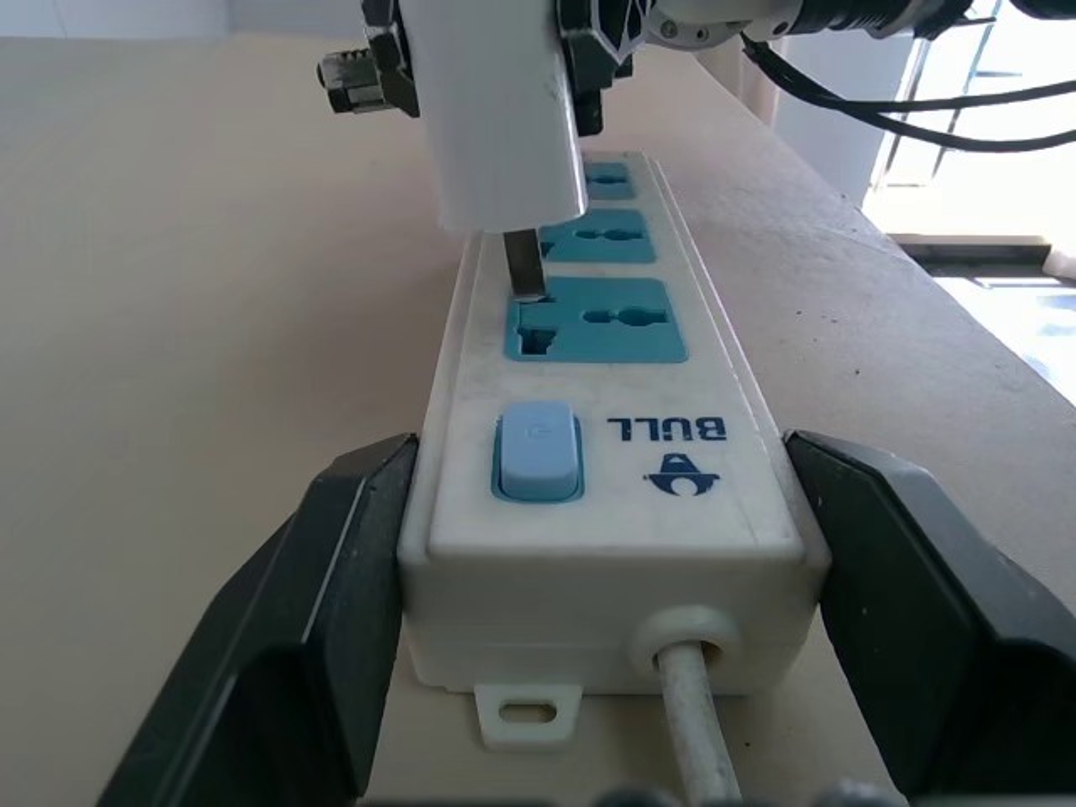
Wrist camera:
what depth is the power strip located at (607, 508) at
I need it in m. Roughly 0.089 m.
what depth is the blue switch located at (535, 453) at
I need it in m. Roughly 0.093 m.
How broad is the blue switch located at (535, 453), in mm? Roughly 12 mm.
